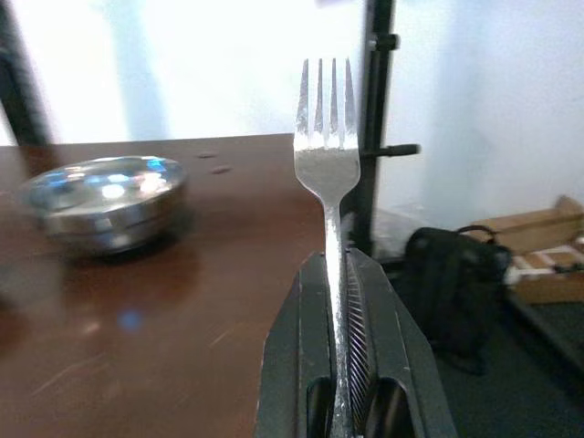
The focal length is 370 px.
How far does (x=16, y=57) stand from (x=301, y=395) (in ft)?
3.514

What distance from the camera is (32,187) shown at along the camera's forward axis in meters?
0.371

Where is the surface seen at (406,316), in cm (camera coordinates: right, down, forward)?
(2.4, 2.2, 7.9)

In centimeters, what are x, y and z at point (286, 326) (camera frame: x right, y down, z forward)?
(-0.1, 2.3, 7.7)

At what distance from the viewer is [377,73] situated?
2.903ft

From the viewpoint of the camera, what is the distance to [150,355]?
0.841ft

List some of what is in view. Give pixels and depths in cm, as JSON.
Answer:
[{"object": "silver fork", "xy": [328, 155], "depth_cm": 12.6}]

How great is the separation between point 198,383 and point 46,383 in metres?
0.097

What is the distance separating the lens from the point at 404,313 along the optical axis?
8.0 centimetres

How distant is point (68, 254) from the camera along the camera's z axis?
0.376m

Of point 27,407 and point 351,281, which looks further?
point 27,407

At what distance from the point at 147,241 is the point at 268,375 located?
32.6 centimetres

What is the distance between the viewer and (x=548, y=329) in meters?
0.924

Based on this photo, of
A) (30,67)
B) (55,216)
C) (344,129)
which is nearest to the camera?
(344,129)

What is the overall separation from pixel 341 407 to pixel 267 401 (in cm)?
1.9

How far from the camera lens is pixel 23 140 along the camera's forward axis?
2.931ft

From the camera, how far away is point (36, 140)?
913mm

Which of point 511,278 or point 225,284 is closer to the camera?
point 225,284
